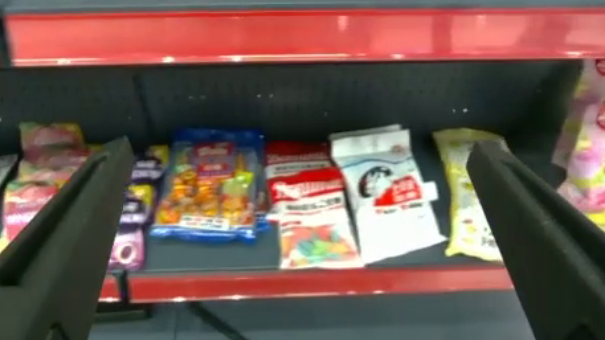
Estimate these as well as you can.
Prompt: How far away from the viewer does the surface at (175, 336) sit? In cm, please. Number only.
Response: 93.2

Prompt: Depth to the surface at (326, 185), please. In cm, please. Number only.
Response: 68.6

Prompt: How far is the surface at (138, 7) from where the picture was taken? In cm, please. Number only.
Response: 32.9

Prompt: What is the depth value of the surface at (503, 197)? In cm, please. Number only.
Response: 11.5

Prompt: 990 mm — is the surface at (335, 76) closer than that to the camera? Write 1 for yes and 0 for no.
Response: 1

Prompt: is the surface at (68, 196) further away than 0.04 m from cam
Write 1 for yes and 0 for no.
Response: 1

